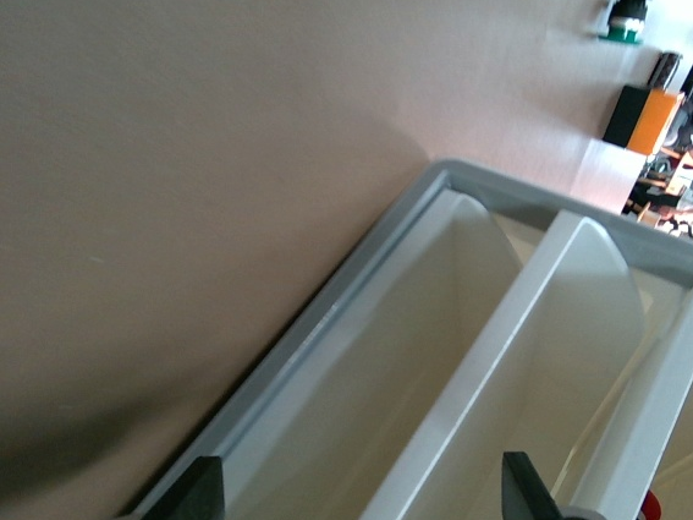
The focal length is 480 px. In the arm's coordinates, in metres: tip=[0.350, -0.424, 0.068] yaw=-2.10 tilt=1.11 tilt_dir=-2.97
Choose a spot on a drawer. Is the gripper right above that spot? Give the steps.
Drawer: pixel (368, 401)
Where the gripper would land: (365, 464)
Error right in the picture ≈ 0.038 m
Error up in the picture ≈ -0.049 m (as if seen from straight overhead; perspective puts the point's pixel above the landing spot)
Picture right, in the arm's axes = (cos(yaw), sin(yaw)) = (cos(-2.10), sin(-2.10)) = (-0.505, -0.863)
Picture up, in the arm's axes = (-sin(yaw), cos(yaw)) = (0.863, -0.505)
Move = error right × picture right + error up × picture up = 0.038 × (-0.505, -0.863) + (-0.049) × (0.863, -0.505) = (-0.061, -0.008) m
Goal = tip + move = (0.350, -0.424) + (-0.061, -0.008) = (0.289, -0.432) m
Length of the move = √((-0.061)² + (-0.008)²) = 0.062 m
Lined up (within 0.02 m)? 0.062 ≥ 0.02, so no
